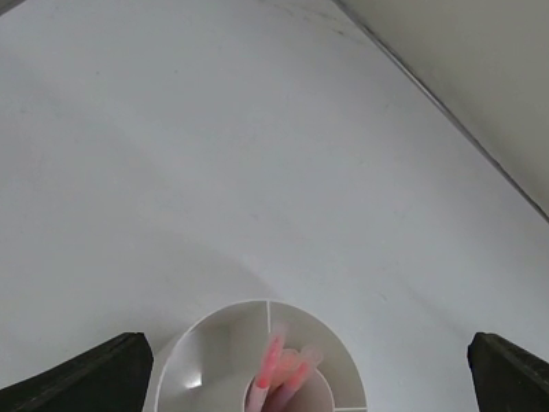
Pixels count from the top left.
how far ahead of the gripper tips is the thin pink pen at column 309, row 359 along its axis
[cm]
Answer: about 8.5 centimeters
